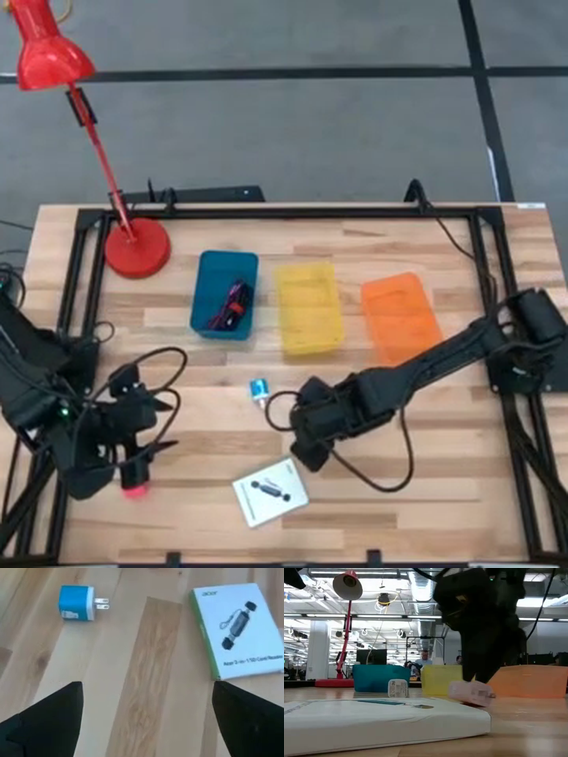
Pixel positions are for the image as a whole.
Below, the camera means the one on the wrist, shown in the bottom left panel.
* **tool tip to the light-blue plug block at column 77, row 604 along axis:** 20 cm
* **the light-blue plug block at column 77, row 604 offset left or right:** 7 cm to the left
